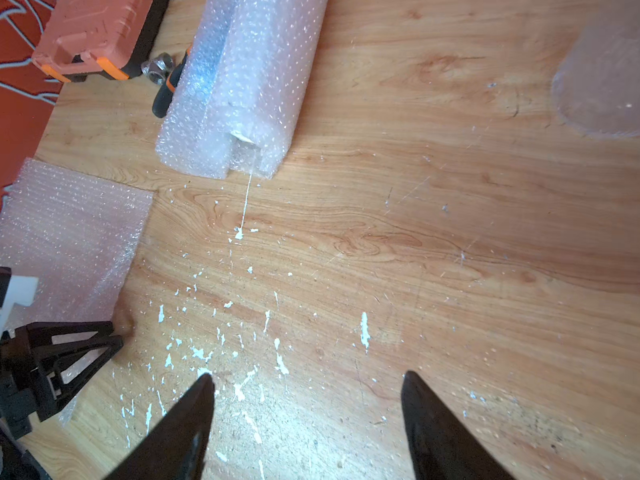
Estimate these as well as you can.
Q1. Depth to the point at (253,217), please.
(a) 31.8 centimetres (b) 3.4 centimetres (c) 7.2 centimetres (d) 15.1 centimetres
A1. a

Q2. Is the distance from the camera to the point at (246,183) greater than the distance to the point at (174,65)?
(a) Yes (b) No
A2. b

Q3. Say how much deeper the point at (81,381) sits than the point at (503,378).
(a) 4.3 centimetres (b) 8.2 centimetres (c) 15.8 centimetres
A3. b

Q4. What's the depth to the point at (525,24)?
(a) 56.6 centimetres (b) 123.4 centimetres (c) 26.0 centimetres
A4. c

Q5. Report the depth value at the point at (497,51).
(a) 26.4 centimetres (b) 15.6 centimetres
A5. a

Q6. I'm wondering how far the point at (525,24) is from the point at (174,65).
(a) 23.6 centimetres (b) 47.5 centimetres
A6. b

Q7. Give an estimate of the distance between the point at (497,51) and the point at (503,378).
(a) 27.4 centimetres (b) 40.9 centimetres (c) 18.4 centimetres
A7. a

